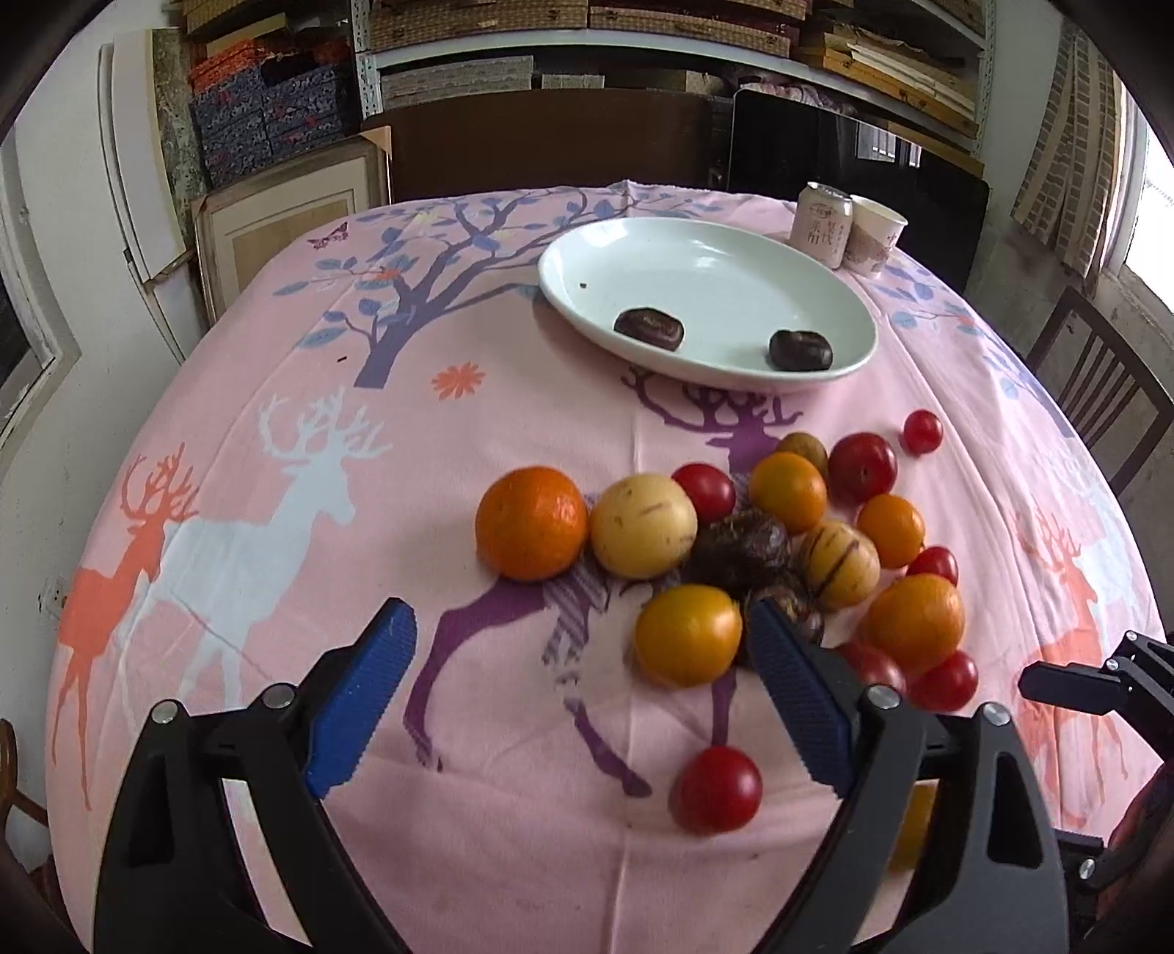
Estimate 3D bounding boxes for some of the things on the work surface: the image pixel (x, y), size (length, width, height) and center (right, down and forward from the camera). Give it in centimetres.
red cherry tomato: [720, 790]; [3.0, 2.7, 2.4]; [4.1, 10.5, 11.9] cm
orange citrus fruit: [685, 636]; [3.6, 3.1, 3.3]; [3.4, 5.9, 15.0] cm
yellow striped fruit: [839, 565]; [3.6, 2.4, 3.6]; [10.1, 4.0, 16.5] cm
orange citrus fruit: [532, 523]; [4.0, 3.5, 3.7]; [-2.1, 2.3, 17.4] cm

